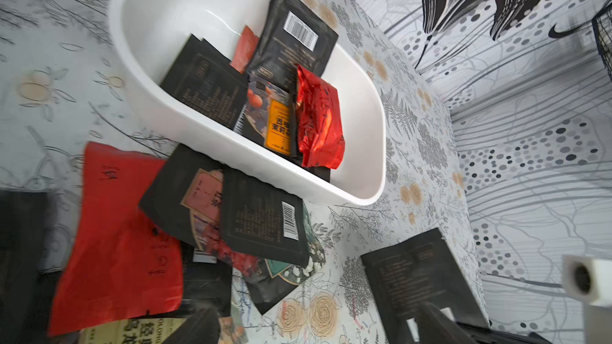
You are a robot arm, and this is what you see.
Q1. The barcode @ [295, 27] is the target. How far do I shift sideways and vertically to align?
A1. left: 1.6 cm, then up: 11.2 cm

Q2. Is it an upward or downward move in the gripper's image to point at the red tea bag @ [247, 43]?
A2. up

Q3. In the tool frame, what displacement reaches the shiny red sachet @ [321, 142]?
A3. right: 0.8 cm, then up: 2.3 cm, then forward: 14.5 cm

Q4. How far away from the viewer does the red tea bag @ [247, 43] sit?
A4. 23.8 cm

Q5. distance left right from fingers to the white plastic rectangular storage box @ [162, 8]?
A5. left: 11.4 cm

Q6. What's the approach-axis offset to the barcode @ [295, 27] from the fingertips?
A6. 20.6 cm

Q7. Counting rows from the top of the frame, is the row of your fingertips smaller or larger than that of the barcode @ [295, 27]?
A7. larger

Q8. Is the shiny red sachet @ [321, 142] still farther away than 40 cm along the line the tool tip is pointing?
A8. no

